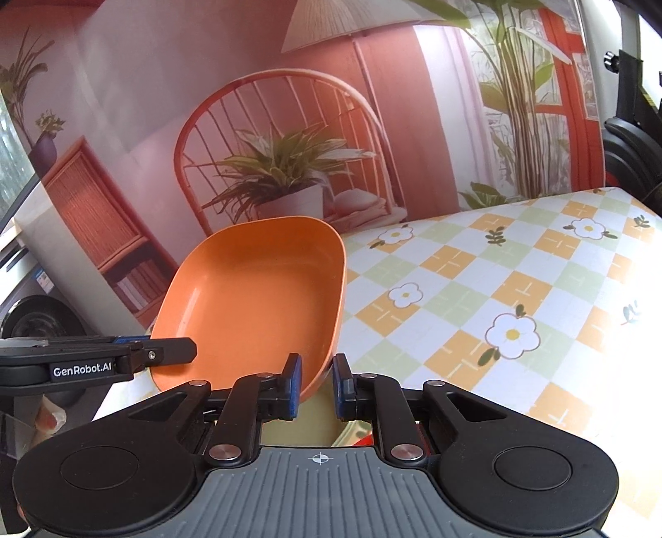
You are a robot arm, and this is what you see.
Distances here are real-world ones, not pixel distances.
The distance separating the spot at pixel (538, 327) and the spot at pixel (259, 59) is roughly 54.8 cm.
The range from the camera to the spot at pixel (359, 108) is 46.7 cm.
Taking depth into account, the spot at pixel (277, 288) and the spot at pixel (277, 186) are 42.9 cm apart.
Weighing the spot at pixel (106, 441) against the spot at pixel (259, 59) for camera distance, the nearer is the spot at pixel (106, 441).
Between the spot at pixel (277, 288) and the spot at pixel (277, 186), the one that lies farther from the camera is the spot at pixel (277, 186).
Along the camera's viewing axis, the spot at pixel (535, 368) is 22.1 cm out.
